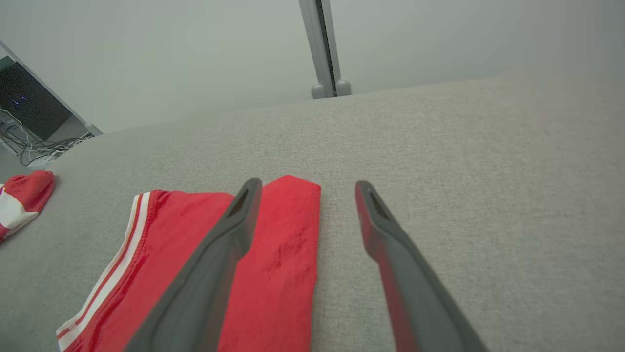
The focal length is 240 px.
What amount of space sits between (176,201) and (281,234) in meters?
0.139

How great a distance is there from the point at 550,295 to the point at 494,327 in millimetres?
46

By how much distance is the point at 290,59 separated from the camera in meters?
0.616

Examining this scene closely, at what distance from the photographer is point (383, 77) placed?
617mm

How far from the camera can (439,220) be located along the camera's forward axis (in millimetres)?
204

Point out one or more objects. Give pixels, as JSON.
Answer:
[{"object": "dark screen", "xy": [30, 102]}]

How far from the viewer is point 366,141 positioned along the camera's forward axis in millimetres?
288

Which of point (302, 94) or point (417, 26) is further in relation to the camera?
point (302, 94)

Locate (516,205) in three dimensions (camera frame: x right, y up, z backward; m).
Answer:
(0.174, -0.027, -0.197)

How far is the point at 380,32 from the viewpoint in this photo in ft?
1.760

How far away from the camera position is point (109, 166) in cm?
40.8

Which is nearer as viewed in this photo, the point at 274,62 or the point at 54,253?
the point at 54,253

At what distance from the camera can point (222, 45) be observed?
0.614 metres

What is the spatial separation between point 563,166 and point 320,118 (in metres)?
0.270

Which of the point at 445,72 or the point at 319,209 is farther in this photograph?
the point at 445,72

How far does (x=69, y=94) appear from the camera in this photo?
835mm

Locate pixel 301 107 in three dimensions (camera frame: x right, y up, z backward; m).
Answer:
(-0.016, 0.109, -0.392)

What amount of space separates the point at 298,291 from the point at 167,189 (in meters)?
0.242
